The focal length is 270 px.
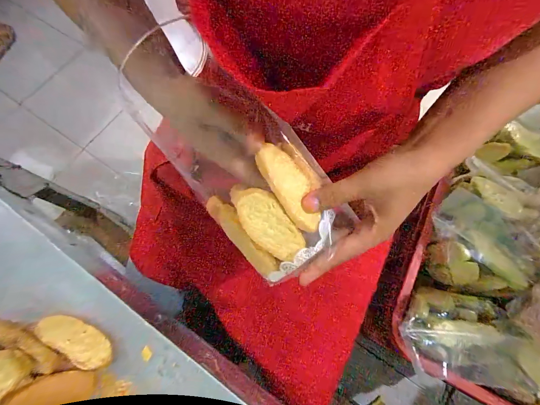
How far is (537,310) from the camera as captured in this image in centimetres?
35.1

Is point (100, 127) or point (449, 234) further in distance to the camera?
point (100, 127)

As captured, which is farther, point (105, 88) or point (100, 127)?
point (105, 88)

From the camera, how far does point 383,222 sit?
0.234m

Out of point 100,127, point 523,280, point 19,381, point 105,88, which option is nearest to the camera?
point 19,381

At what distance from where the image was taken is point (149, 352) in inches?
11.61

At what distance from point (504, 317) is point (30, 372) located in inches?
22.96

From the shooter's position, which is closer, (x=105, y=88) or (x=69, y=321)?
(x=69, y=321)

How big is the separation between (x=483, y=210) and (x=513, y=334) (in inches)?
7.13

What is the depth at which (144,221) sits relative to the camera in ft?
1.421

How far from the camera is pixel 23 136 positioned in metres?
0.961

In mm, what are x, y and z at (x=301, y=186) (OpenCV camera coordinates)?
(28, -14, 238)

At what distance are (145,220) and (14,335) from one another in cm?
20.2

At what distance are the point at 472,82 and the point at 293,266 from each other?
0.760 feet

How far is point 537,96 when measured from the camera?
9.19 inches

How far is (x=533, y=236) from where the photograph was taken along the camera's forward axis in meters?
0.400

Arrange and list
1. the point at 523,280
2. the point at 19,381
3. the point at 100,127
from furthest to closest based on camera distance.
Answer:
1. the point at 100,127
2. the point at 523,280
3. the point at 19,381

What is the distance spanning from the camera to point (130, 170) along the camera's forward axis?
1192mm

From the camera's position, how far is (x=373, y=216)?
23.7cm

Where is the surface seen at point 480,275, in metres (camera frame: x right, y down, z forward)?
(0.306, 0.106, 0.389)

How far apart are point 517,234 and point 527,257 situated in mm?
37

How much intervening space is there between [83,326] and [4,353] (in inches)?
2.55

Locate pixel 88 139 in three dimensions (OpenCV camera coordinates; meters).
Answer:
(-0.761, -0.265, 1.117)
